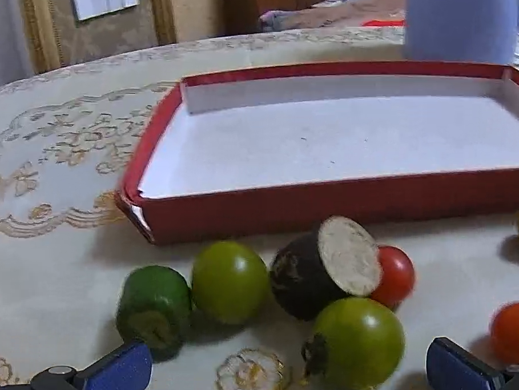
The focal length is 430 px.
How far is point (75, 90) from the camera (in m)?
0.49
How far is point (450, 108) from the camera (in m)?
0.35
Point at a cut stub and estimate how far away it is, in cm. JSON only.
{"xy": [330, 263], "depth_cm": 15.4}
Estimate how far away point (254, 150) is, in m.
0.30
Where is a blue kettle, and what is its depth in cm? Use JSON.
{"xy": [463, 12], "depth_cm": 41.5}
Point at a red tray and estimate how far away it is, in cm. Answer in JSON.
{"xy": [273, 149], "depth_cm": 30.2}
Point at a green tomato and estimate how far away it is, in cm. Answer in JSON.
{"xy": [229, 273], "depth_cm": 16.7}
